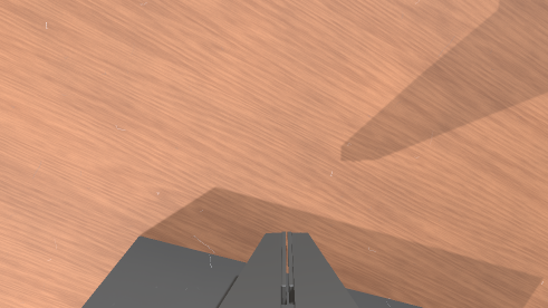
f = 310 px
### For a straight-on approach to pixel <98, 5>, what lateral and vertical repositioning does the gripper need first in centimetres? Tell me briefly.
Move the gripper 8.9 centimeters left and 9.9 centimeters up.

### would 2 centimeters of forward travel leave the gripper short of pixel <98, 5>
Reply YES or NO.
YES

